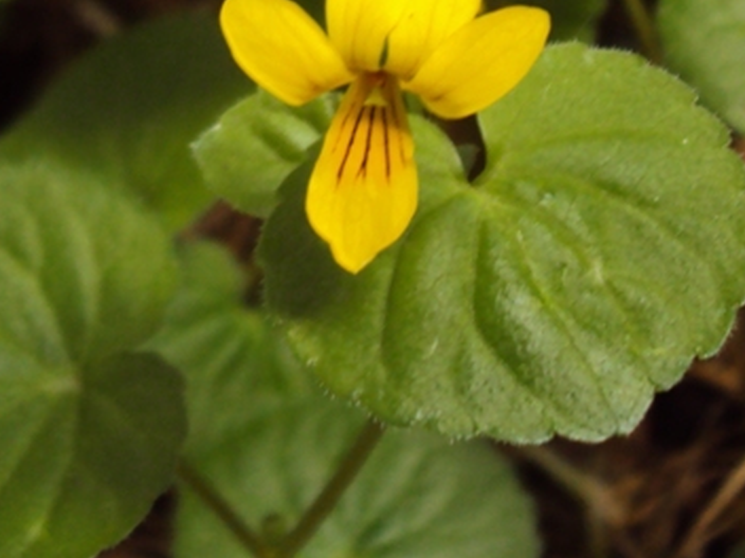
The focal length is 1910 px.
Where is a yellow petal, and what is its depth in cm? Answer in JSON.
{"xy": [365, 176], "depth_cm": 9.5}
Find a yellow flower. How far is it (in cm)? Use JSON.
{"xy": [377, 64], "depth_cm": 9.8}
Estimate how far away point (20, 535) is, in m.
0.109
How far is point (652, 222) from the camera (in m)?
0.101
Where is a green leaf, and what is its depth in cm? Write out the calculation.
Pixel: (536, 261)
Opposite edges: (312, 366), (743, 168)
Apparent size = √((743 - 312)² + (366 - 168)²) = 474 px
Real size ≈ 2.5 cm
Distance from the camera = focal length × real size / apparent size = 1910 × 2.5 / 474 = 10.1 cm
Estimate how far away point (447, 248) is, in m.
0.101
